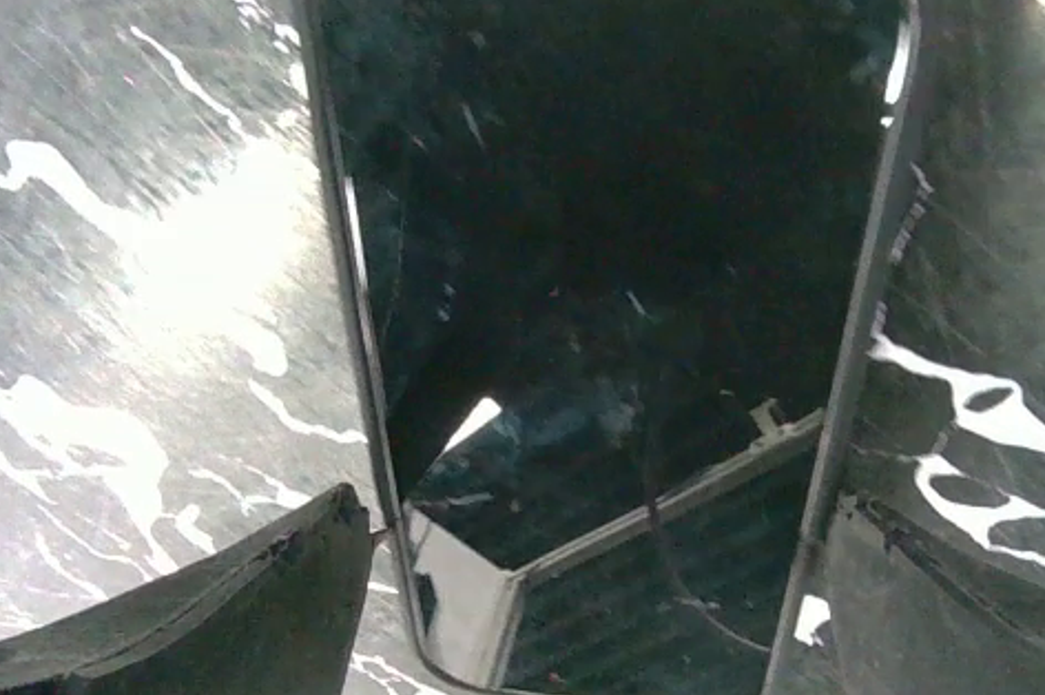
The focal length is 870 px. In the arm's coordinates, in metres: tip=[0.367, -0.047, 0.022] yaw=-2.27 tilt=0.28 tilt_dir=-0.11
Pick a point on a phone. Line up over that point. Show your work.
Phone: pixel (614, 105)
Spot straight below the gripper: (594, 504)
Offset right in the picture ≈ 0.002 m
Offset up in the picture ≈ 0.069 m
Picture right, in the arm's axes = (cos(yaw), sin(yaw)) = (cos(-2.27), sin(-2.27)) = (-0.644, -0.765)
Picture up, in the arm's axes = (-sin(yaw), cos(yaw)) = (0.765, -0.644)
Move = offset right × picture right + offset up × picture up = 0.002 × (-0.644, -0.765) + 0.069 × (0.765, -0.644) = (0.051, -0.046) m
Goal = tip + move = (0.367, -0.047) + (0.051, -0.046) = (0.418, -0.093) m
Length of the move = √(0.051² + (-0.046)²) = 0.069 m
Lined up before moving (within 0.02 m)? 0.069 ≥ 0.02, so no
